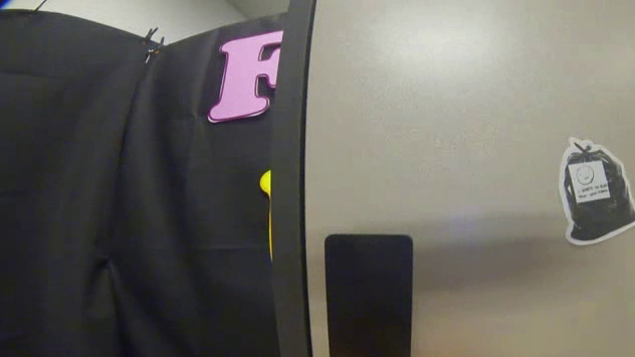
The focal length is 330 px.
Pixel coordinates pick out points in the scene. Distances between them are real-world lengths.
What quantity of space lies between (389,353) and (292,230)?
0.074 metres

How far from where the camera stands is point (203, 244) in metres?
0.808

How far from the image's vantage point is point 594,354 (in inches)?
3.41

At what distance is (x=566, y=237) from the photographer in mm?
106

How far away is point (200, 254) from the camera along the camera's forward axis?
80.6cm

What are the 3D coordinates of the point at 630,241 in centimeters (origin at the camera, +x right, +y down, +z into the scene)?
(14.4, 2.2, 9.4)

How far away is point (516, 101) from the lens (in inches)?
4.90

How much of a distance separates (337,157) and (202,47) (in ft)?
3.367

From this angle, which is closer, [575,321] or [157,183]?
[575,321]

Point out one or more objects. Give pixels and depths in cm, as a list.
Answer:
- black vertical handle [370,326]: 10.4 cm

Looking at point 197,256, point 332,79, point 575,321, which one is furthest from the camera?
point 197,256

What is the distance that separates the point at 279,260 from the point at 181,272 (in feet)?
2.643

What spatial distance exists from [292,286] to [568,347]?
0.453ft

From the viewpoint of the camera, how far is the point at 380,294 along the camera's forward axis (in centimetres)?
10.6

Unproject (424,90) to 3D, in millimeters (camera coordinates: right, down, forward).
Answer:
(47, -49, 139)

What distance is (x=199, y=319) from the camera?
0.799m

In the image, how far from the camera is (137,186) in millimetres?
873

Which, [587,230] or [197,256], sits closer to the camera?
[587,230]
